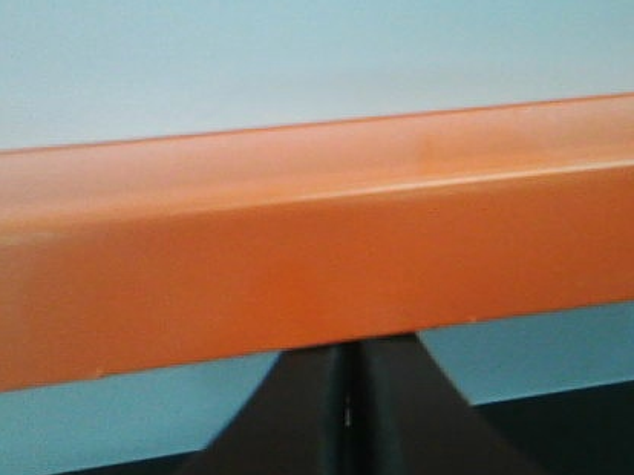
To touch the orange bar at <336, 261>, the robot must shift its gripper 0.002 metres to the left, 0.025 metres up and 0.018 metres back.
